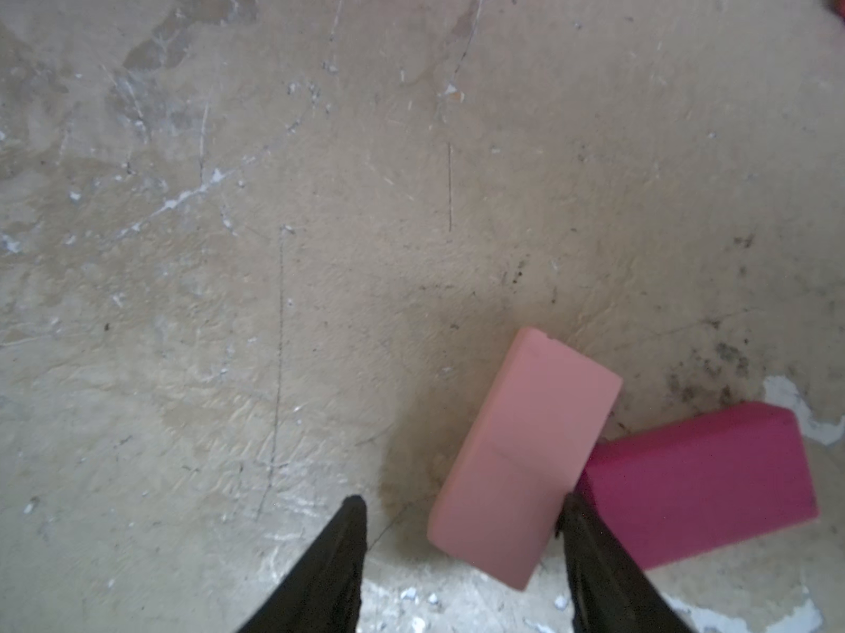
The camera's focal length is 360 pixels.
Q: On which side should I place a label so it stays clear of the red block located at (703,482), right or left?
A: Left
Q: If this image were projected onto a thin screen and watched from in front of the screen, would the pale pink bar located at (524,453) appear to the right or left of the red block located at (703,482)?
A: Left
